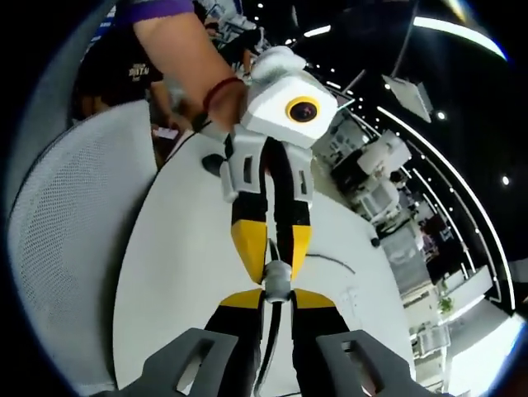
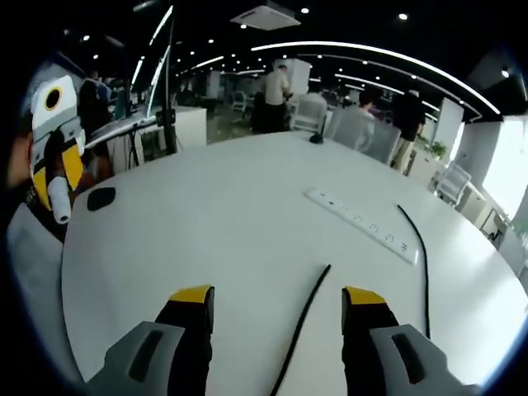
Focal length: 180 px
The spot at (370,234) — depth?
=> 321 mm
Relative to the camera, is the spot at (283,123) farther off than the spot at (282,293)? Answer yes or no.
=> Yes
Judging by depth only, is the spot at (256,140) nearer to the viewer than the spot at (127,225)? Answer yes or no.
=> No
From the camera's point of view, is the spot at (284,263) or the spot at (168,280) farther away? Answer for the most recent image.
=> The spot at (284,263)
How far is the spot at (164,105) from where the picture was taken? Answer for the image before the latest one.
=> 677 mm
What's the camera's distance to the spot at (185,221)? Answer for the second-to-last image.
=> 302 mm
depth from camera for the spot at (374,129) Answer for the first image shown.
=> 4156 mm
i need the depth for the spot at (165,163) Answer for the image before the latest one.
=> 352 mm
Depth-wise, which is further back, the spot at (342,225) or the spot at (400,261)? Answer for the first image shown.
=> The spot at (400,261)
